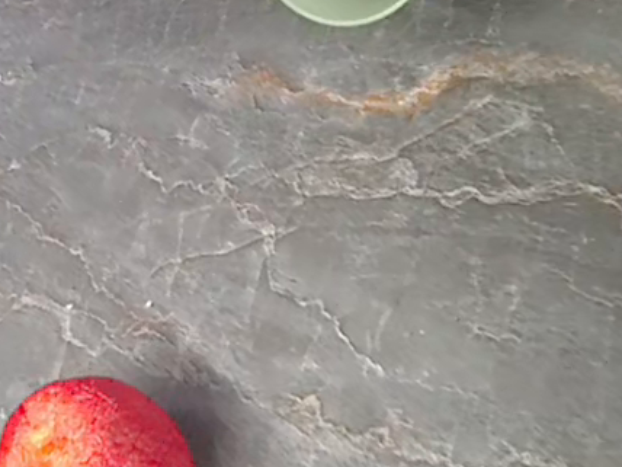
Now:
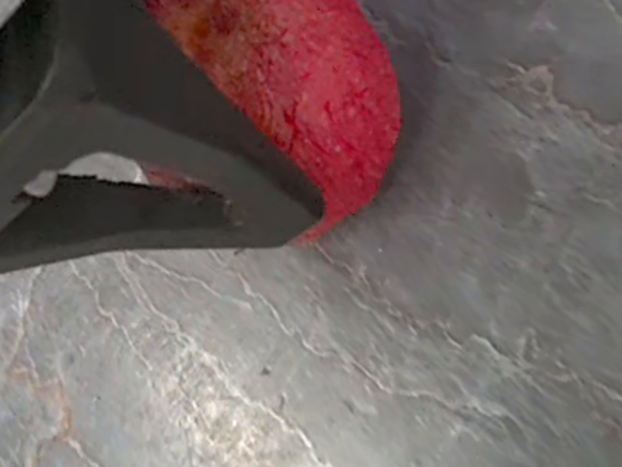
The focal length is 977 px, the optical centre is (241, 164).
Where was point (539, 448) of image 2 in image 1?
out of view
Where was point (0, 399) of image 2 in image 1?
out of view
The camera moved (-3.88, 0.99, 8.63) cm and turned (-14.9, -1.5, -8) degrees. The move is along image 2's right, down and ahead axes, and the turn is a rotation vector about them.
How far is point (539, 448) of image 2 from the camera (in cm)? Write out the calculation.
In image 1: out of view, so can't triangulate
Depth ≈ 18.7 cm
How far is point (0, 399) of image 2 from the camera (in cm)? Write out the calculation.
In image 1: out of view, so can't triangulate
Depth ≈ 25.2 cm
